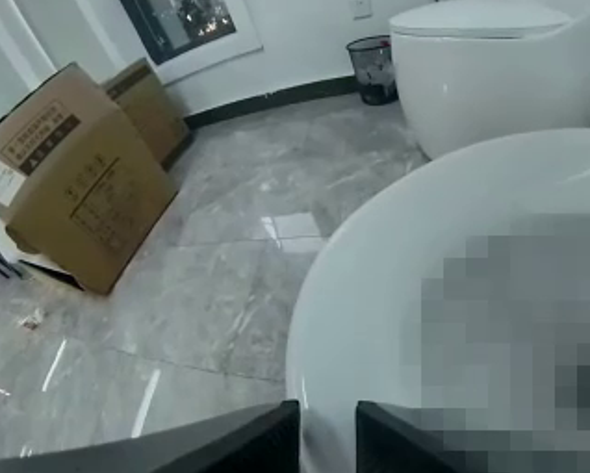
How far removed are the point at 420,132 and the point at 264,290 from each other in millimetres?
635

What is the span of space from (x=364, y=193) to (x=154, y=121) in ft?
3.994

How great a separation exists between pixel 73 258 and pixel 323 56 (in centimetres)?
142.1

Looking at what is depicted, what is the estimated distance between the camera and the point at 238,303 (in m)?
0.741

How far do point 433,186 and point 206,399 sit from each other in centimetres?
65.7

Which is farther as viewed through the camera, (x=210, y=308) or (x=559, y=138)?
(x=210, y=308)

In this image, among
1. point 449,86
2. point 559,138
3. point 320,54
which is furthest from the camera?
point 320,54

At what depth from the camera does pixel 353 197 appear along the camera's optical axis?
864 millimetres

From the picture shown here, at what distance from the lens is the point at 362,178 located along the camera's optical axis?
0.911m

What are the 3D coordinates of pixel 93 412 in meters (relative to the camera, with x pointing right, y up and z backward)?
(-0.618, -0.502, -0.658)

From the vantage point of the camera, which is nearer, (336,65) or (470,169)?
(470,169)

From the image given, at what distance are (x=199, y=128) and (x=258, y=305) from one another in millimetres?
1530

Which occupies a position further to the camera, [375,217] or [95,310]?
[95,310]

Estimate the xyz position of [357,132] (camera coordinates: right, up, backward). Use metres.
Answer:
(0.251, 0.437, -1.129)

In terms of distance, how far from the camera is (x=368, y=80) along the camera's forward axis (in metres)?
1.202

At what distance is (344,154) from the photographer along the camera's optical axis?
104.3cm

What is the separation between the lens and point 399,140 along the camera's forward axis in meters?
1.001

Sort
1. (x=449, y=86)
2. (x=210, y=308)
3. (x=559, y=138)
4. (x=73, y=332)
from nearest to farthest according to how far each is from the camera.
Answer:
(x=559, y=138)
(x=449, y=86)
(x=210, y=308)
(x=73, y=332)

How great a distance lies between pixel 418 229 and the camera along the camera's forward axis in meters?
0.164

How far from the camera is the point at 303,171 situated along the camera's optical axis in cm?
105.2

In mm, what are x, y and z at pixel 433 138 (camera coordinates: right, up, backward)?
(384, 287, -725)

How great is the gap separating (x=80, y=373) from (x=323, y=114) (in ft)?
4.851

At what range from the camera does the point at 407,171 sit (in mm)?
866
